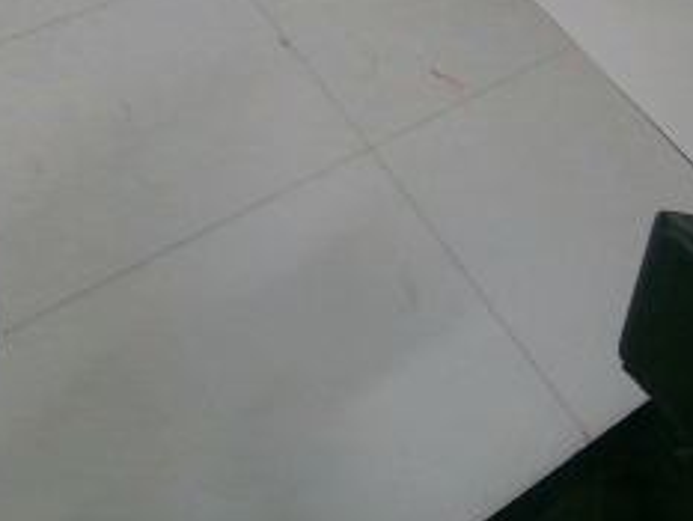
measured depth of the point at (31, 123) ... 19 cm.
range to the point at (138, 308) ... 17 cm.
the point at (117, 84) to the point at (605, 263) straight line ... 16 cm.
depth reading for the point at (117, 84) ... 20 cm.
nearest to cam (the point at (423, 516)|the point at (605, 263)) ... The point at (423, 516).
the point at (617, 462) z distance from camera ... 18 cm.
